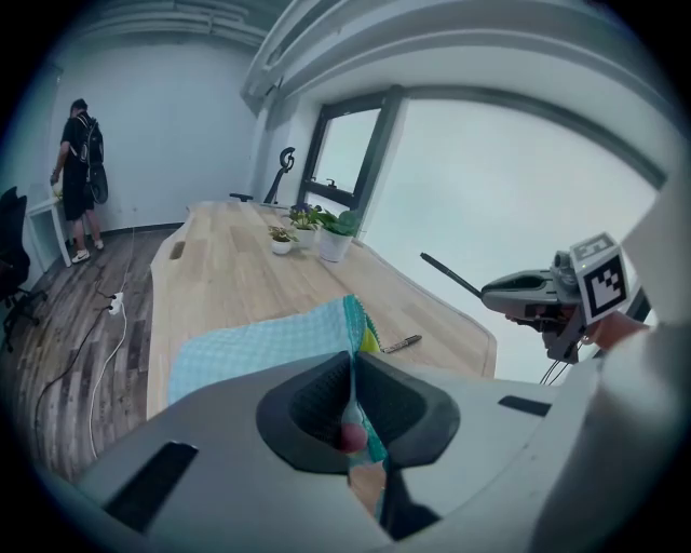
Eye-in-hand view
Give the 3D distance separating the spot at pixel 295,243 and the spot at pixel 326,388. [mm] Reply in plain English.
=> Somewhere around 501 millimeters.
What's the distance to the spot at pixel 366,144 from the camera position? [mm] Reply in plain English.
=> That's 1057 millimeters.
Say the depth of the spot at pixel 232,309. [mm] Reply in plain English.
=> Around 247 millimeters.
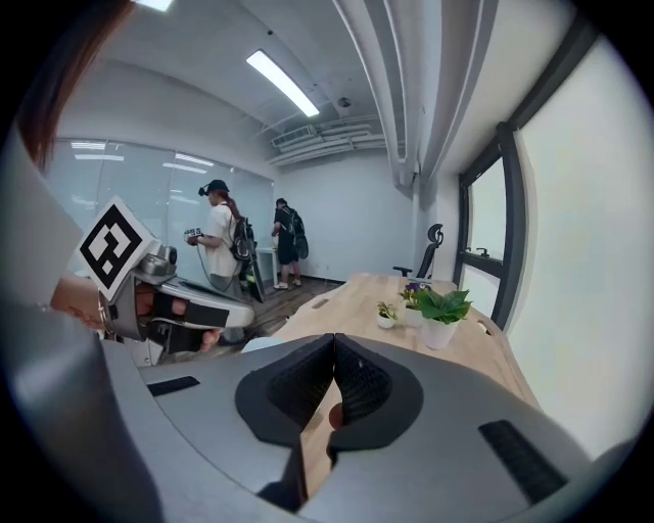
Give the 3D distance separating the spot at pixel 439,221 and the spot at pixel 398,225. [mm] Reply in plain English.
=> Somewhere around 1170 millimeters.
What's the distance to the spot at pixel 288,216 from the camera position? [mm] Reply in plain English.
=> That's 2578 millimeters.
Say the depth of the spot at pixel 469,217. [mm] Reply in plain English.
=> Around 1266 millimeters.
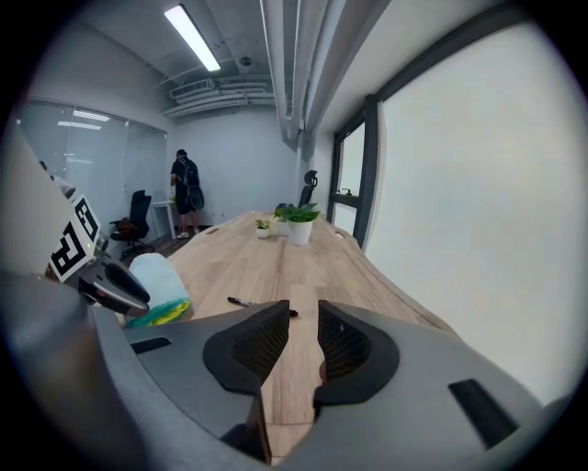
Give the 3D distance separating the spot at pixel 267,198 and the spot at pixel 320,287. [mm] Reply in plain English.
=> Somewhere around 2824 millimeters.
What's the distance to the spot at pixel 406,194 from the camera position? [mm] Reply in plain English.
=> That's 681 millimeters.
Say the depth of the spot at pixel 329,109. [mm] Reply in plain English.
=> Around 1067 millimeters.
